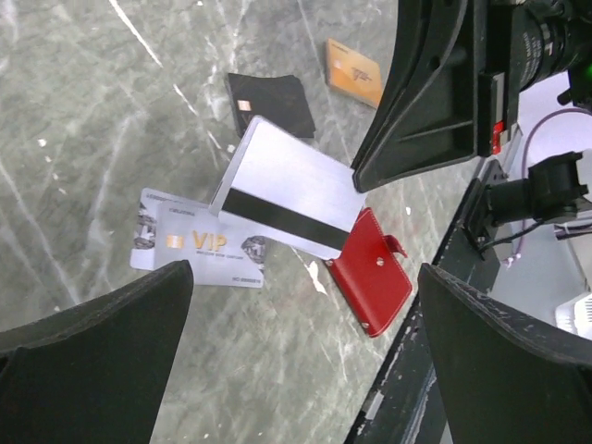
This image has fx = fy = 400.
**Question:** How far left/right must the TCP travel to sit in line with the red card holder @ (368, 273)?
Options: left 0.052 meters | right 0.052 meters
**Answer:** right 0.052 meters

**Question:** How far left/right must the TCP travel to sit in line with the black card @ (270, 97)?
Options: left 0.040 meters | right 0.040 meters
**Answer:** left 0.040 meters

**Question:** Going 0.053 meters along the direction the fingers point: short of the red card holder @ (368, 273) still?
Options: Yes | No
**Answer:** Yes

